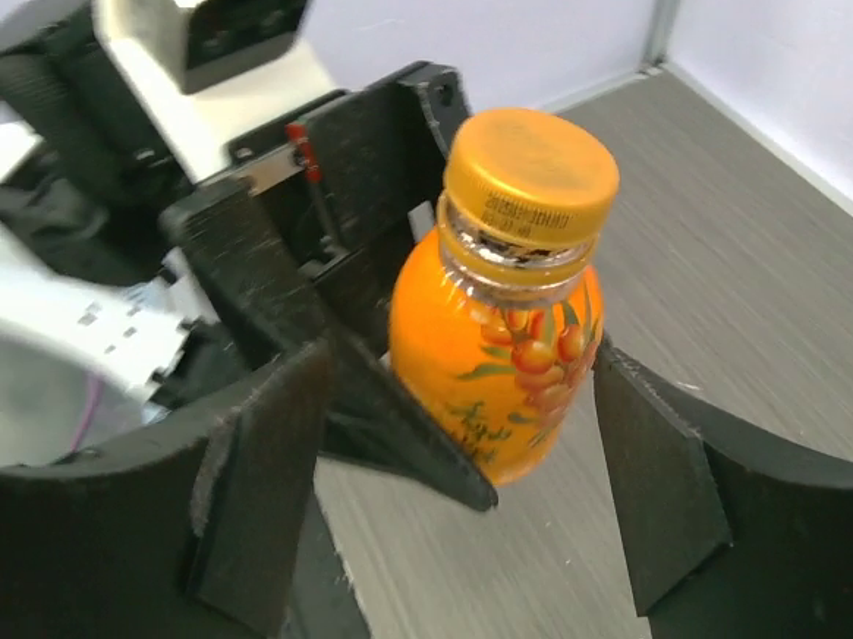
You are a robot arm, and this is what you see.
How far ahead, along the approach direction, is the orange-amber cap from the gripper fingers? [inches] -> 0.5 inches
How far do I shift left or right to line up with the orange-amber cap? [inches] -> 0.6 inches right
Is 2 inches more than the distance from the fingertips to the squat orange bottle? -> Yes
